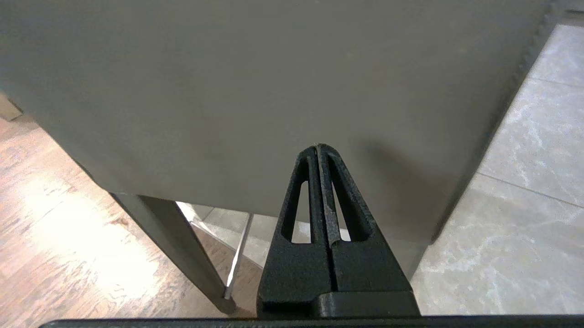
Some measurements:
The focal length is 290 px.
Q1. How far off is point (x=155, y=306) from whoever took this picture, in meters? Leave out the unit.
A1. 0.783

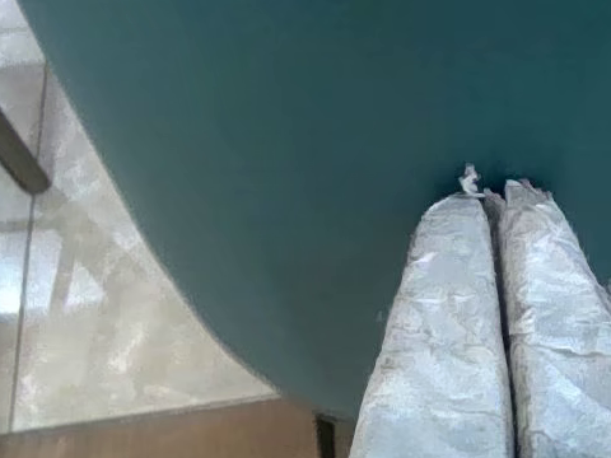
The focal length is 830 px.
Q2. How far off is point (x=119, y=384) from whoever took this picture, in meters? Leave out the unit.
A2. 0.928

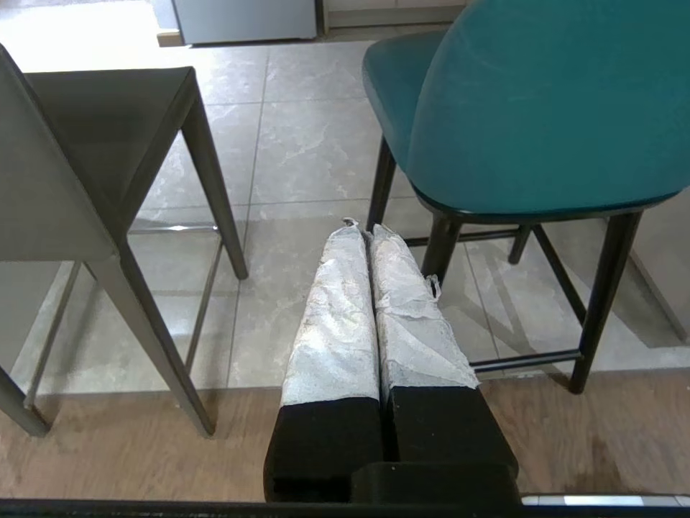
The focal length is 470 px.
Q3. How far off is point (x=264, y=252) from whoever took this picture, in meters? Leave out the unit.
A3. 1.303

